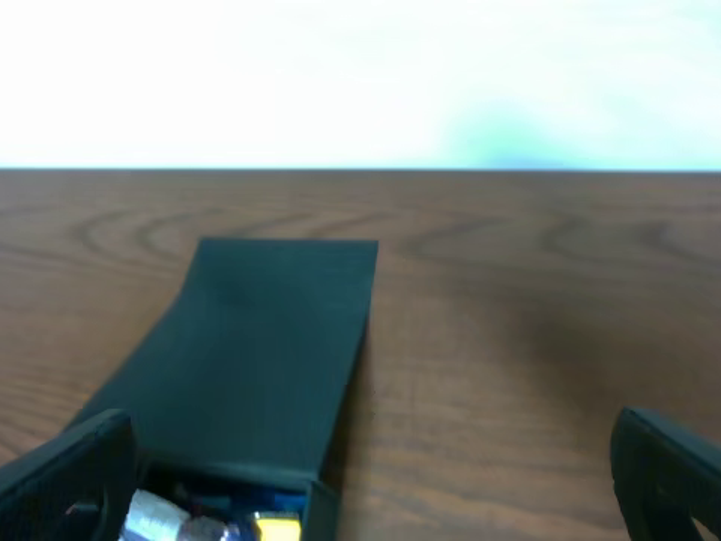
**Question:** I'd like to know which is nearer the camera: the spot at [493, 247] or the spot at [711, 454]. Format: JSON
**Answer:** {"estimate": "spot at [711, 454]"}

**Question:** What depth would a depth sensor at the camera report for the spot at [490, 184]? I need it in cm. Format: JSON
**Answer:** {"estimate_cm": 51.9}

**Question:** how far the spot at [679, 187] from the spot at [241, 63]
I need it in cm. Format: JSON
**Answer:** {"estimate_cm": 46.2}

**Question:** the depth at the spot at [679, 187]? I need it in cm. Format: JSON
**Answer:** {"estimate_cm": 47.8}

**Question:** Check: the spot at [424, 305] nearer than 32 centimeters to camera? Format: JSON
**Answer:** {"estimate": false}

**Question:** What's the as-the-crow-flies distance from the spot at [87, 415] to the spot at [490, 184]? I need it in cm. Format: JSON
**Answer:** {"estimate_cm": 42.8}

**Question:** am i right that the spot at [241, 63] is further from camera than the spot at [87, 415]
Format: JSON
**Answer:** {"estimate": true}

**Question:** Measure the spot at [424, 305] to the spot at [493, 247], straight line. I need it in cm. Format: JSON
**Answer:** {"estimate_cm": 9.3}

